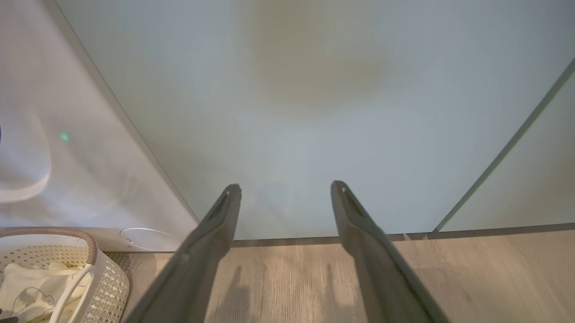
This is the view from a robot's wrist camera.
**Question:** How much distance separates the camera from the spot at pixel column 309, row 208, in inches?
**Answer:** Depth: 13.3 inches.

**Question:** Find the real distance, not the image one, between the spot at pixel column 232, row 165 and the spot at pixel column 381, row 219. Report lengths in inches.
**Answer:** Best guess: 10.9 inches.

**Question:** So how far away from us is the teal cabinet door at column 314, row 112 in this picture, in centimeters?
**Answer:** That's 21.1 centimeters.

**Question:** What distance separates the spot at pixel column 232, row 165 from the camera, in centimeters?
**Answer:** Roughly 25.7 centimeters from the viewpoint.

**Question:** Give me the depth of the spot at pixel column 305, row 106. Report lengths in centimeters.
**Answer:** Maybe 20.5 centimeters.

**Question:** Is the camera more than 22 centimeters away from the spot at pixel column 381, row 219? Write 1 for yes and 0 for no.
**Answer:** 1

